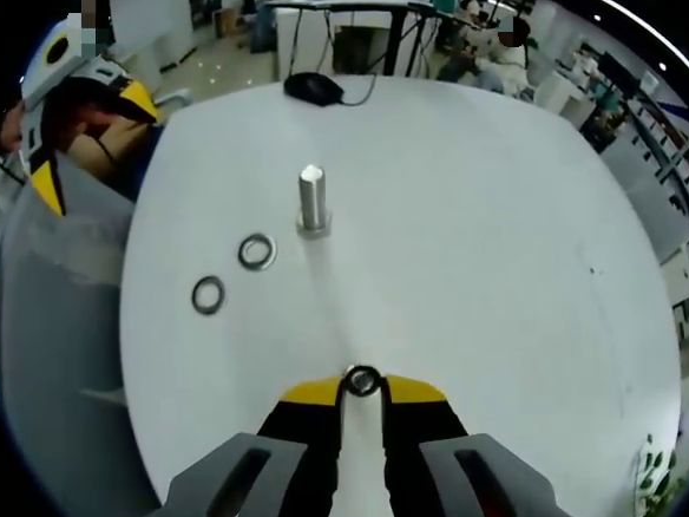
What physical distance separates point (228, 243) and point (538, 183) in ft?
1.449

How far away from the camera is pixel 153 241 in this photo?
0.703ft

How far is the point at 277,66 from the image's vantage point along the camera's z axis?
2155 mm

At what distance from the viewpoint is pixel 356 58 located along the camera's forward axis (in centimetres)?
173.4

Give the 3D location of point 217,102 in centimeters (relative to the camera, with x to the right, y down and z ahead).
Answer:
(-23.1, -28.4, 34.5)

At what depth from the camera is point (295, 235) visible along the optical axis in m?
0.225

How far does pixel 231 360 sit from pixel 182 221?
0.158m

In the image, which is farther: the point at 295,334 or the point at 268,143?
the point at 268,143

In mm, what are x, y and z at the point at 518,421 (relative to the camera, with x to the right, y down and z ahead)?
(160, 150, 151)

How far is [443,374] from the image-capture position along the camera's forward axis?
0.175m

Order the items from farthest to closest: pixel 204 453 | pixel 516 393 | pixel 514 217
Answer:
pixel 514 217
pixel 516 393
pixel 204 453

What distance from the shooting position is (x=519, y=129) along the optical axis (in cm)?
38.4

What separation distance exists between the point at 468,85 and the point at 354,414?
7.255ft

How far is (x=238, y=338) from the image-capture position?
0.590 ft

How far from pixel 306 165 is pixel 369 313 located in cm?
17.7

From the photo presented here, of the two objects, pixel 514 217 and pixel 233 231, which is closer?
pixel 233 231

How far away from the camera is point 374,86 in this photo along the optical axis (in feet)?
1.249

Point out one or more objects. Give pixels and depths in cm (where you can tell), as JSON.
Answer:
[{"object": "large upright bolt", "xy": [312, 201], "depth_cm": 18.7}, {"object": "small washer", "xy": [361, 383]}]
